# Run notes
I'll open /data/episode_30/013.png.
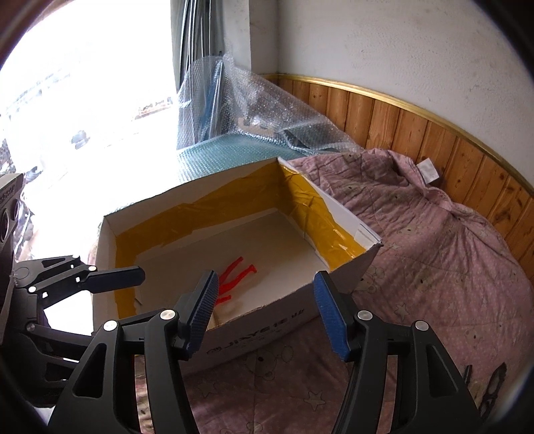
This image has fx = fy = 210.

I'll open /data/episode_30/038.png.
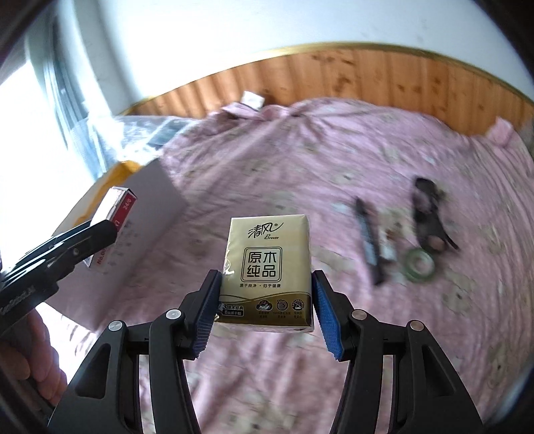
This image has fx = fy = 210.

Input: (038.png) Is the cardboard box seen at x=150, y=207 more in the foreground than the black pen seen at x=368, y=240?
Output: No.
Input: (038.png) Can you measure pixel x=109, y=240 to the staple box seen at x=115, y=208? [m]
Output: They're about 0.027 m apart.
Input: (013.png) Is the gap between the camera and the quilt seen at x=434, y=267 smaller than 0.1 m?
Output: No.
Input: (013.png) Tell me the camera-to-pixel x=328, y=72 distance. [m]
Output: 0.558 m from the camera.
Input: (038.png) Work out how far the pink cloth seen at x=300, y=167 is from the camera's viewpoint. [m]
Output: 0.384 m or so.
